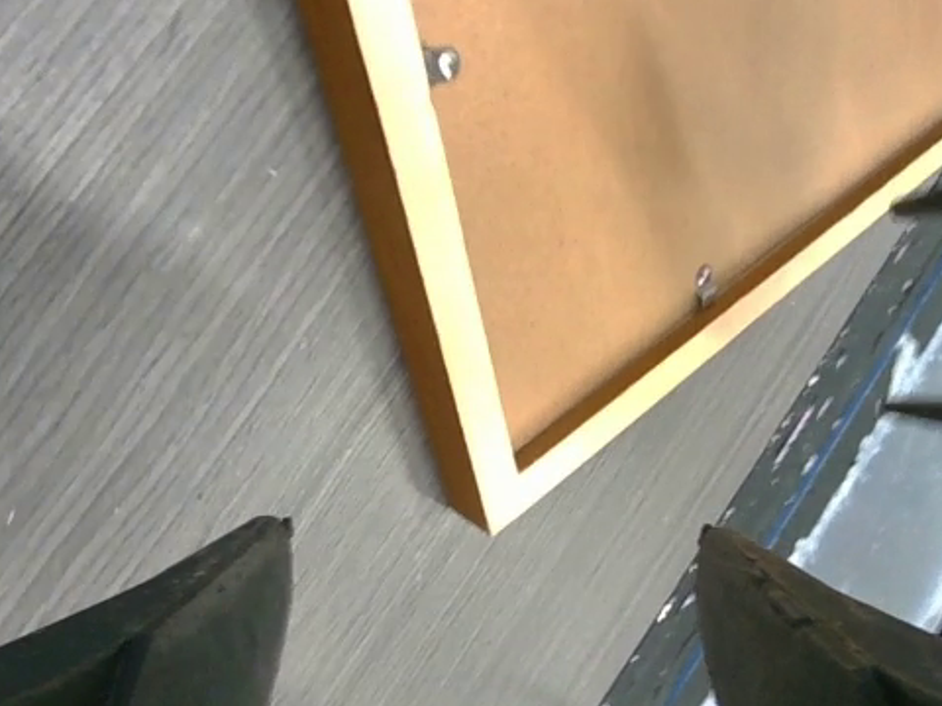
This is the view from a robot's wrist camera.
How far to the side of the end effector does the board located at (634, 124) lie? 4.2 centimetres to the right
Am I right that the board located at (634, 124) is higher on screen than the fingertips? yes
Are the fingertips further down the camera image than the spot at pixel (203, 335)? yes
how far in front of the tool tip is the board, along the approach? 15.2 centimetres
